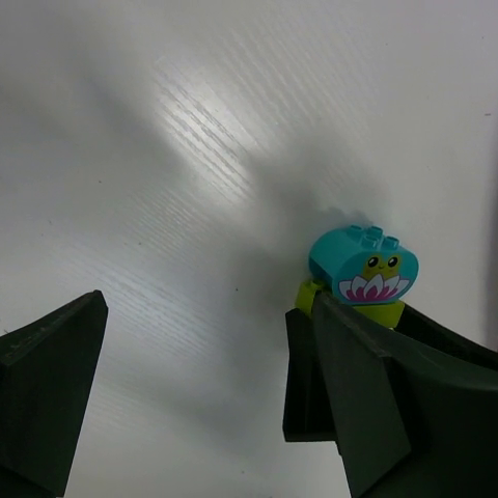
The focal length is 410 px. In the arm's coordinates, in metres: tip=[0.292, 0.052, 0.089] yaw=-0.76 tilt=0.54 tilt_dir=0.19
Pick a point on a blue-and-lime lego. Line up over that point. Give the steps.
Blue-and-lime lego: at (361, 264)
Going straight down, the gripper lands at: (161, 222)
Offset right in the image ≈ 0.107 m
Offset up in the image ≈ -0.027 m
Image right, in the arm's axes = (cos(yaw), sin(yaw)) = (cos(-0.76), sin(-0.76)) = (0.725, -0.689)
Image up, in the arm's axes = (-sin(yaw), cos(yaw)) = (0.689, 0.725)
Move = offset right × image right + offset up × image up = 0.107 × (0.725, -0.689) + (-0.027) × (0.689, 0.725) = (0.059, -0.093) m
Goal = tip + move = (0.292, 0.052) + (0.059, -0.093) = (0.351, -0.041) m
Length of the move = √(0.059² + (-0.093)²) = 0.110 m
Already lined up (within 0.02 m)? 0.110 ≥ 0.02, so no
